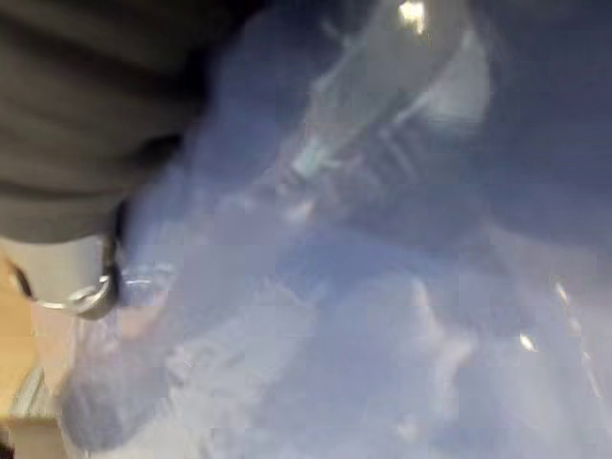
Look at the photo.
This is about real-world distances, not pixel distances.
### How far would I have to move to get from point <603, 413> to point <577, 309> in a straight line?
Going straight from point <603, 413> to point <577, 309> covers 3.8 cm.

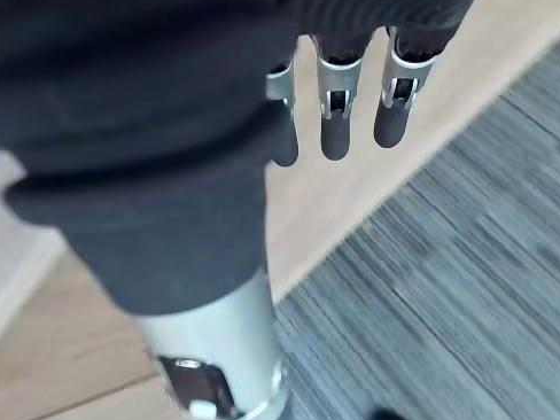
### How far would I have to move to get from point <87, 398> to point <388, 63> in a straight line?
Going straight from point <87, 398> to point <388, 63> covers 48.6 cm.

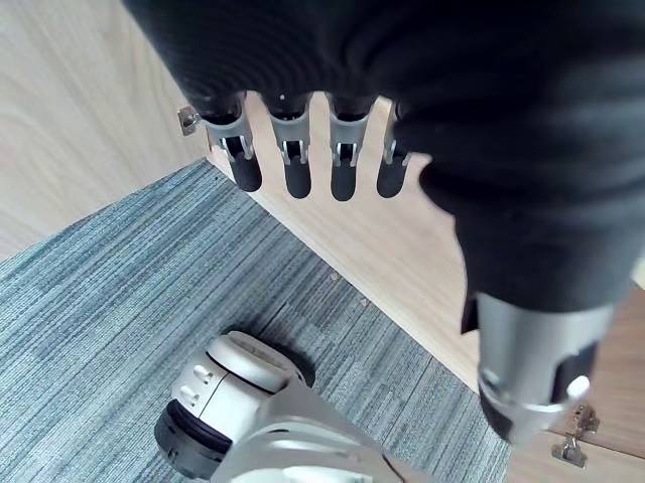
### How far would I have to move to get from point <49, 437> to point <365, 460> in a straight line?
Going straight from point <49, 437> to point <365, 460> covers 53.2 cm.

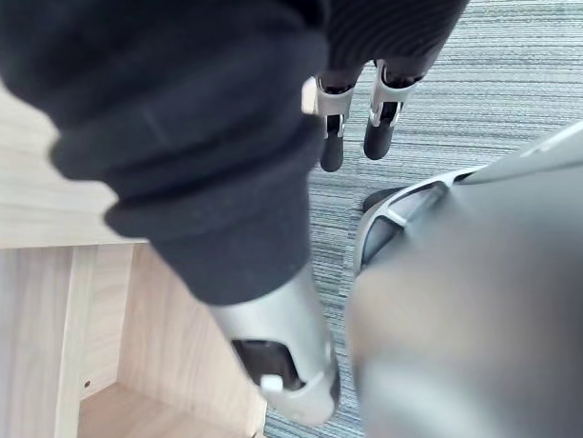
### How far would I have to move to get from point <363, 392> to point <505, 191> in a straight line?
Going straight from point <363, 392> to point <505, 191> covers 11.1 cm.

